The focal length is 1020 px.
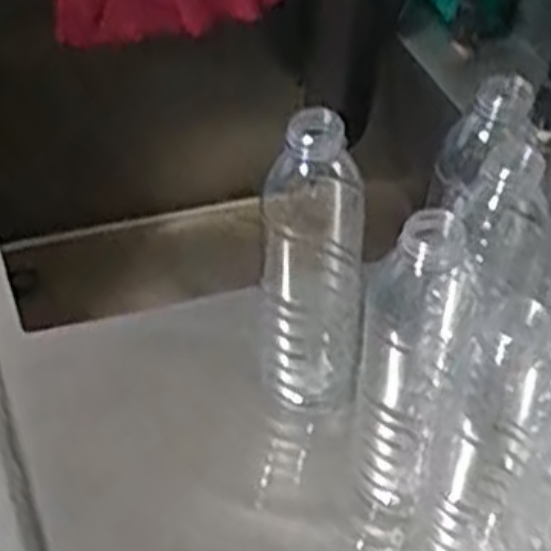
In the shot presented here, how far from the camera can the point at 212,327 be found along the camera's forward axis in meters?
0.733

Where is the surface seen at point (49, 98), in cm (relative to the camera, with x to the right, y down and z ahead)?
(-23.9, -18.7, 109.8)

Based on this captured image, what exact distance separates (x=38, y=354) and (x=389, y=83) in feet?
1.601

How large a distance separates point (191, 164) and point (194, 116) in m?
0.068

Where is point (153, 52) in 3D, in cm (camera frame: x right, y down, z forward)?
(-13.8, -25.0, 117.3)

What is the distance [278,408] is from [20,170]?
1.833 feet

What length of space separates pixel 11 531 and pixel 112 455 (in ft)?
0.289

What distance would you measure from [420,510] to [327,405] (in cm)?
14.6

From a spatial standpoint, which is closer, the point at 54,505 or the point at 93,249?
the point at 54,505

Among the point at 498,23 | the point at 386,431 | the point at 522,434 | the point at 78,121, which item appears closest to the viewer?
the point at 522,434

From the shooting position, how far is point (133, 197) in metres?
1.276

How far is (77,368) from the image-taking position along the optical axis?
680mm

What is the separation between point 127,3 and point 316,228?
2.015 feet

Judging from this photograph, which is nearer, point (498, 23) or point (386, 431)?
point (386, 431)

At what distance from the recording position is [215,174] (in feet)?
4.353

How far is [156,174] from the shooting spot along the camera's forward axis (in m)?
1.270

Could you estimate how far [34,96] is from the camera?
1.076 metres

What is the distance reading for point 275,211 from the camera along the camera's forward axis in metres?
0.577

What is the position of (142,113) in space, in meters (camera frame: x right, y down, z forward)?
(-0.153, -0.186, 1.197)

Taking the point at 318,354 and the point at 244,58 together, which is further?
the point at 244,58

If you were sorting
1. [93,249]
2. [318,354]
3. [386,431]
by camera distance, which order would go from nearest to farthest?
[386,431] → [318,354] → [93,249]

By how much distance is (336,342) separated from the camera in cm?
66.1

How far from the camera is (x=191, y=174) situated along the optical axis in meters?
1.305
